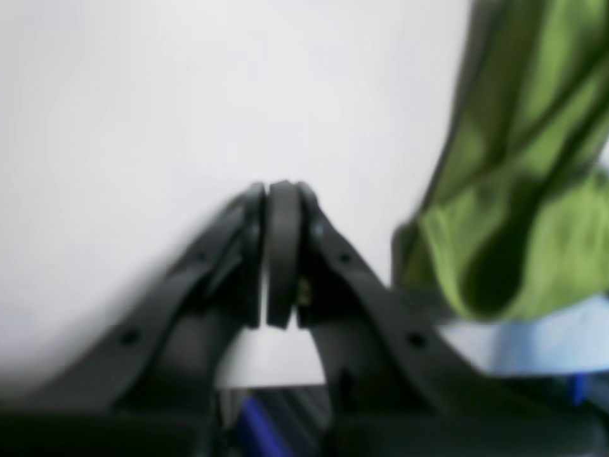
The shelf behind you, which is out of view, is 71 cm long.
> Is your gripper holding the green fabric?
No, it isn't.
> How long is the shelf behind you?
The shelf behind me is 71 cm long.
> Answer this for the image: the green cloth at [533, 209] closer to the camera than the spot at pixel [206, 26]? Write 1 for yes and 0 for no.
0
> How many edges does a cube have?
Twelve edges
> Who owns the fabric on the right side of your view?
I can't tell from the photo who owns the fabric.
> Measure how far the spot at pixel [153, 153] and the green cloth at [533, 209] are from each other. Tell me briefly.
Best guess: 0.157 meters.
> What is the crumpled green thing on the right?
A piece of cloth
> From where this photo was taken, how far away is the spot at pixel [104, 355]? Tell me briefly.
0.055 meters or so.
